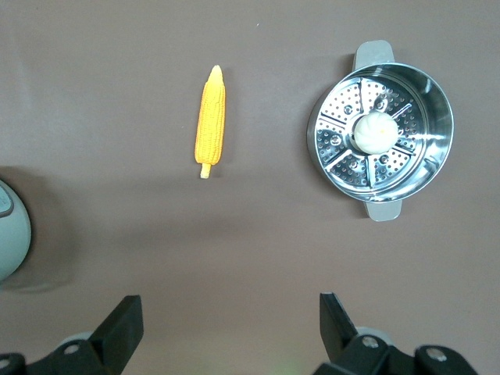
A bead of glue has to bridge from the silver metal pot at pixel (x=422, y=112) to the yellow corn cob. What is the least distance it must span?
approx. 151 mm

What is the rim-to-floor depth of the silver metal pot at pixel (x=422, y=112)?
approx. 65 mm

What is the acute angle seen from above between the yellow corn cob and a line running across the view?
approx. 82 degrees

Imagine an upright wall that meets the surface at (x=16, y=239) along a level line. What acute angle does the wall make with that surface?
approx. 5 degrees

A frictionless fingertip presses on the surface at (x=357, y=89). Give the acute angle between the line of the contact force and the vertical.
approx. 5 degrees

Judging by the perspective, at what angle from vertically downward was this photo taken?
approx. 10 degrees

